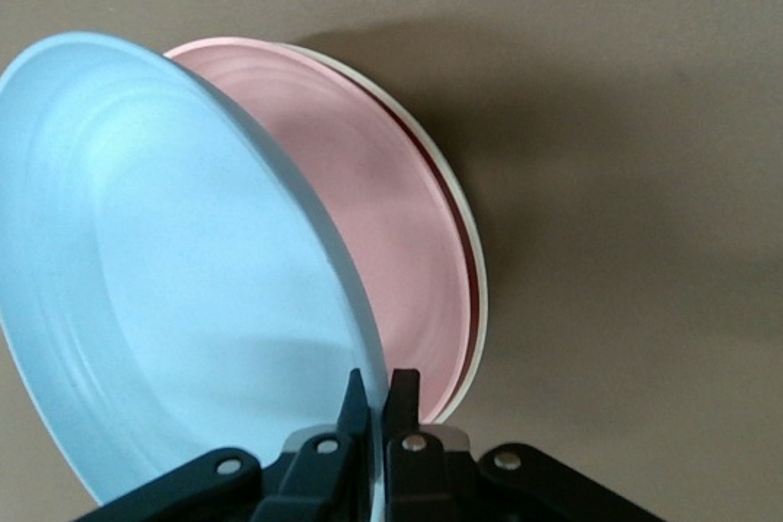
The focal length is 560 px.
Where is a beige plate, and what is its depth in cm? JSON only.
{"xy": [474, 266], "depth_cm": 21.4}
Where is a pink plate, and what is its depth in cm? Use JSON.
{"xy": [390, 224], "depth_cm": 22.6}
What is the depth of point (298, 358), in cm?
19.1
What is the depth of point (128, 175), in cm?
20.1
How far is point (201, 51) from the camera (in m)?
0.229
